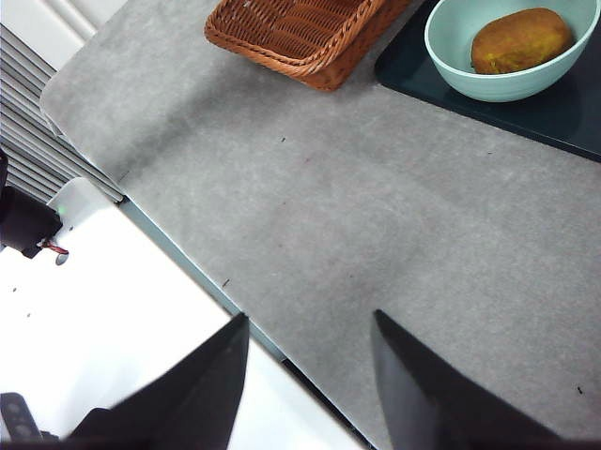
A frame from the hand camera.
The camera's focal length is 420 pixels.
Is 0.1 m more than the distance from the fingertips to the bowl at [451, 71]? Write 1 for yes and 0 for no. 0
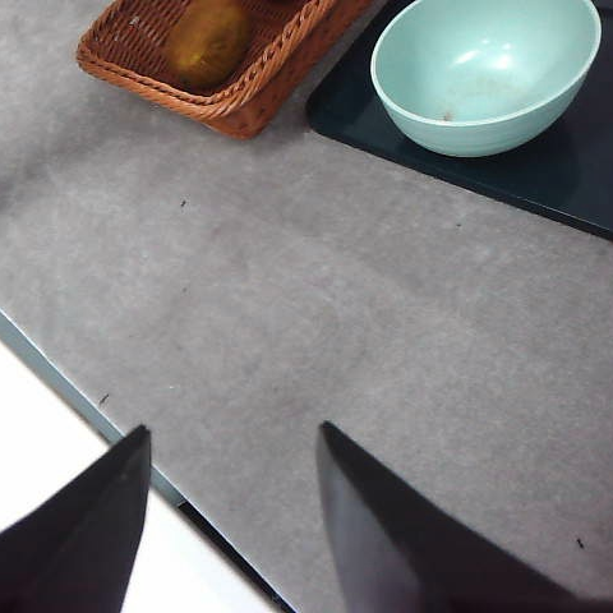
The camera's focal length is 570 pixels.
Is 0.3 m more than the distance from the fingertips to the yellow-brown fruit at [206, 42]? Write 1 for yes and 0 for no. 0
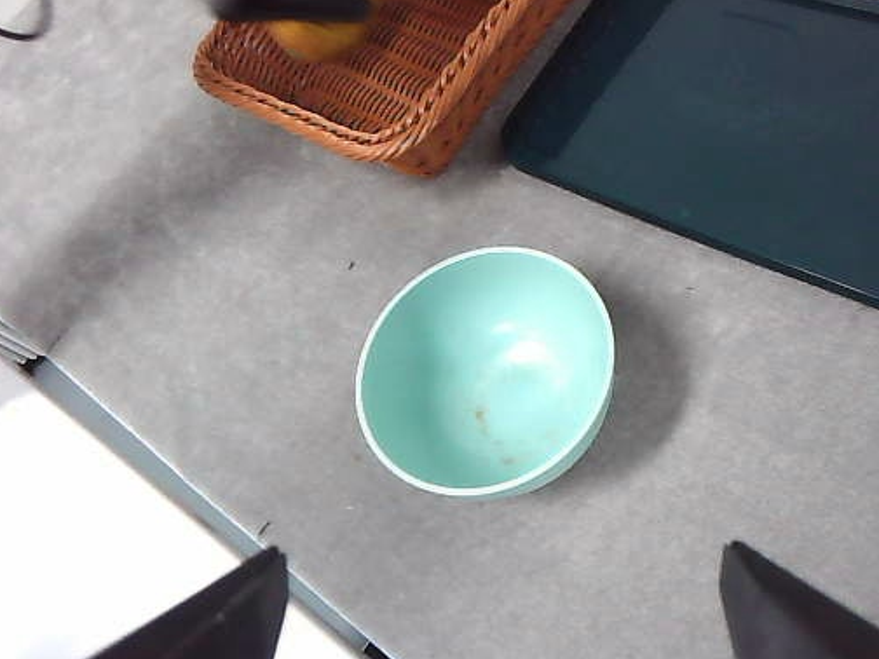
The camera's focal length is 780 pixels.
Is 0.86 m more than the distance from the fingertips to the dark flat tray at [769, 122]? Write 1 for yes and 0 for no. 1
